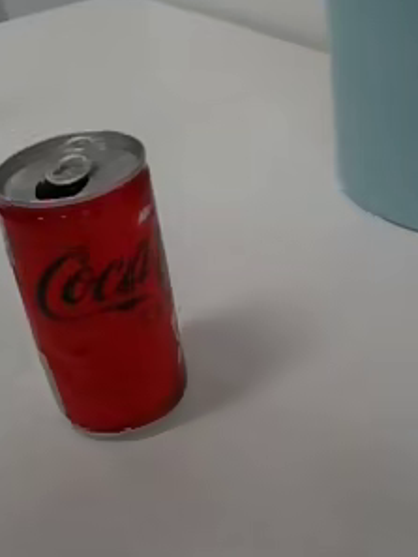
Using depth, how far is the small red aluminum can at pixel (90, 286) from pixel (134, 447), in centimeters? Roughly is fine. It comes to 7 cm.
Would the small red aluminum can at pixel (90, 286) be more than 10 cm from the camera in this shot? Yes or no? Yes.
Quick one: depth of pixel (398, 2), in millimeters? Around 309 mm.
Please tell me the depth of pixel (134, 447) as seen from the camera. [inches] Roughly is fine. Approximately 11 in.
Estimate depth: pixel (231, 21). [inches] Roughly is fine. Its depth is about 29 in.
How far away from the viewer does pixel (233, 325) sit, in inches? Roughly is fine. The depth is 13 in.
